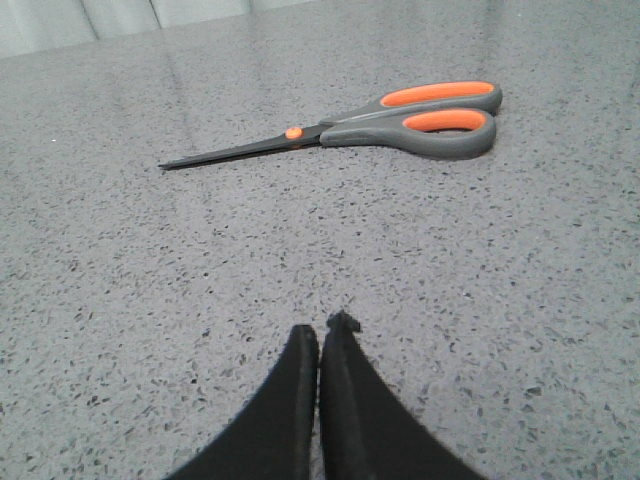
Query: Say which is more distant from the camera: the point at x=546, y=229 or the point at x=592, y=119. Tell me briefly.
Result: The point at x=592, y=119.
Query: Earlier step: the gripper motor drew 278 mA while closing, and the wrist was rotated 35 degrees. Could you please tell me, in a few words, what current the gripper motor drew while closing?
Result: 278 mA
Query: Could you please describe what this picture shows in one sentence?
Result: A pair of closed scissors with grey and orange handles lies on a speckled grey surface, with dark gripper fingers at the bottom edge of the view.
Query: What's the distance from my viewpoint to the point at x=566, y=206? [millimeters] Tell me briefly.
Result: 211 mm from the camera.
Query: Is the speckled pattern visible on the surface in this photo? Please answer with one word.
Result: Yes
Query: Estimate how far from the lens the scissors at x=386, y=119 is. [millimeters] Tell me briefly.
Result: The camera is 281 mm from the scissors at x=386, y=119.
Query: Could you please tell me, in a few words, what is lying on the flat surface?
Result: A pair of scissors
